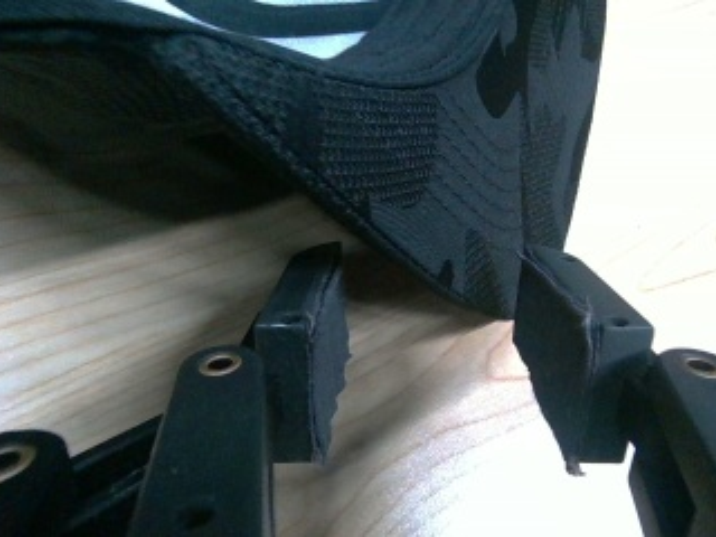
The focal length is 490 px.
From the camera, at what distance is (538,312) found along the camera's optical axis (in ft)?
0.288

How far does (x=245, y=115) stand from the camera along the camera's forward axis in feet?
0.201

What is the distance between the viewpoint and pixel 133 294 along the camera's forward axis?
118 millimetres

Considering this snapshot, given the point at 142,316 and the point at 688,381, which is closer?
the point at 688,381

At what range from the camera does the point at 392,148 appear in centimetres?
8.2

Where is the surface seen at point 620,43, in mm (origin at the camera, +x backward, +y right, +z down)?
(-226, 127, -109)

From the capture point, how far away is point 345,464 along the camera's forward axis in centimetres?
11.0

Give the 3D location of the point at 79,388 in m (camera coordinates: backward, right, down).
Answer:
(-0.106, -0.059, 0.025)

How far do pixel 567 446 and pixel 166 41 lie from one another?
0.268ft

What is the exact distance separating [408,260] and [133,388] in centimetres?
6.7

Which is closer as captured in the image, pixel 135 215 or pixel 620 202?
pixel 135 215

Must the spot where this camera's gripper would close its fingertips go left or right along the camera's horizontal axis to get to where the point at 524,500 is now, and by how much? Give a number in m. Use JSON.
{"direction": "right", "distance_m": 0.024}

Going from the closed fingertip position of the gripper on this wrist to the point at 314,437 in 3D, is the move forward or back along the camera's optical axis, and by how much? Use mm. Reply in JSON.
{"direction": "back", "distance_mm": 36}

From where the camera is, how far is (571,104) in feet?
0.519

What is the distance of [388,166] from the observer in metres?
0.081

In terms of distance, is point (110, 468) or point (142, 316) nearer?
point (110, 468)

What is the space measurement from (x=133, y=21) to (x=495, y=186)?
0.080 meters

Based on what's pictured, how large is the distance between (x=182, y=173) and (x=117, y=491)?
93mm

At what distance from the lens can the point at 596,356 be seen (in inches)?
2.76

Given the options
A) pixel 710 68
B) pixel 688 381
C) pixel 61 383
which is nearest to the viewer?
pixel 688 381

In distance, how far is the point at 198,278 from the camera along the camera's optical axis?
123 mm

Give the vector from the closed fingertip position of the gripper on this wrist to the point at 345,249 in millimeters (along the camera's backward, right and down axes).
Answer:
(-25, -20, -13)

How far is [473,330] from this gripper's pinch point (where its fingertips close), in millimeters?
27

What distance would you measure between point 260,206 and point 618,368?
99 mm

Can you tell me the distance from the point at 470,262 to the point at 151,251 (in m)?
0.078

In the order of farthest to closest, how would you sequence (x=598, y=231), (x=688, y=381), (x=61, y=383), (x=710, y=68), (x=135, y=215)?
(x=710, y=68)
(x=598, y=231)
(x=135, y=215)
(x=61, y=383)
(x=688, y=381)

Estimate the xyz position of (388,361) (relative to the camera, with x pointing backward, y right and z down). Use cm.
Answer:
(-12.3, 0.8, 2.4)
